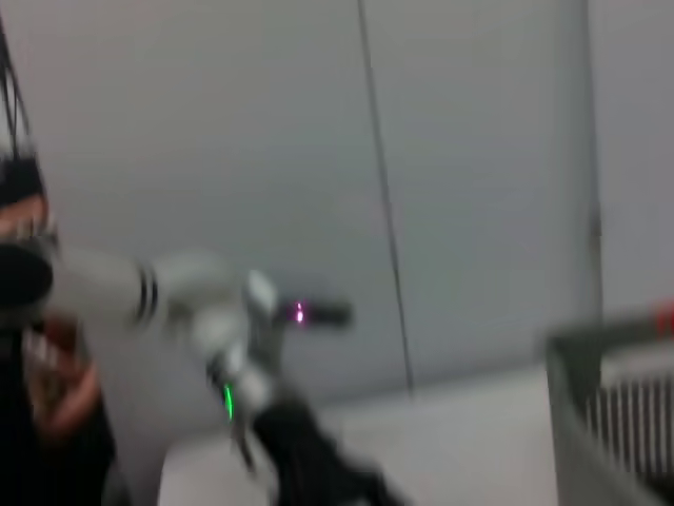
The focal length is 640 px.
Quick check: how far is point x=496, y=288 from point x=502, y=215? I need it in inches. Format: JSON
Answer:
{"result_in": 3.9}
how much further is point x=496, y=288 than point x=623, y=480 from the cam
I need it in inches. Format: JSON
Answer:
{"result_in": 18.4}
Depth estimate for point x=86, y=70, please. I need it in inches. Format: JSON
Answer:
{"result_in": 28.1}
